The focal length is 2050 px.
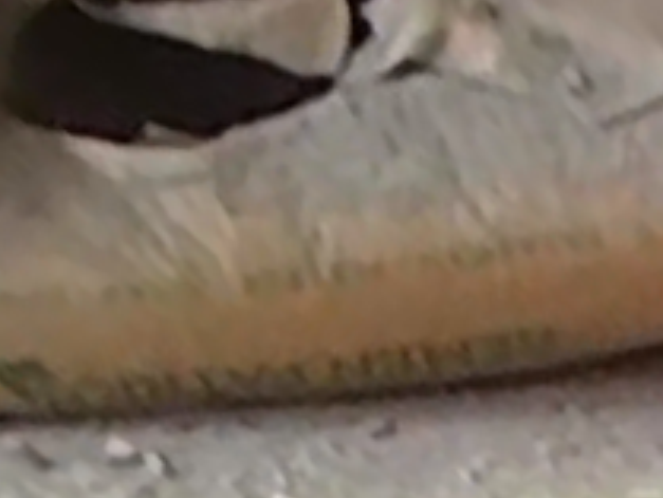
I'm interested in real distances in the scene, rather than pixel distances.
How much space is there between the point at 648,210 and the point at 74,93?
300 mm

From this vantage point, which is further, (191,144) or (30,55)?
(30,55)

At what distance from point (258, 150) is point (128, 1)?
21.6 centimetres

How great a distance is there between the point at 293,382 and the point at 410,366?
0.057m

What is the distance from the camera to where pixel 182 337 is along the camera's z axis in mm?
943

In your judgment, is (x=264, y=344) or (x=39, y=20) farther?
(x=39, y=20)

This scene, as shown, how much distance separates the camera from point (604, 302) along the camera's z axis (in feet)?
3.052

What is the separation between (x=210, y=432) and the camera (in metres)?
0.948

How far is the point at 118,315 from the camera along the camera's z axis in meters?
0.932

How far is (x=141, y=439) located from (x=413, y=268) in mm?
147

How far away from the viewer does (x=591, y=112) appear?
962mm

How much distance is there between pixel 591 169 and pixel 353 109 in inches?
4.60

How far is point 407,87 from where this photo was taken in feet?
3.209

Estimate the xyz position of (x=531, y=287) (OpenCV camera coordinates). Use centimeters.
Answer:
(9.0, 1.7, 92.6)

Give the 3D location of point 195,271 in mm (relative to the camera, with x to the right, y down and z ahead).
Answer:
(-61, 10, 933)

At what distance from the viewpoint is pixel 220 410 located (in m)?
0.961

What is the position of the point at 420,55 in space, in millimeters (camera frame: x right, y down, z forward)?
(43, -93, 995)

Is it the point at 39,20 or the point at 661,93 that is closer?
the point at 661,93

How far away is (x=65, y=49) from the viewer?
1.083 m

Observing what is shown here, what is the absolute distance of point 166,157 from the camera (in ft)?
3.137

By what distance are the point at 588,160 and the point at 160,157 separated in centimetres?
19.8
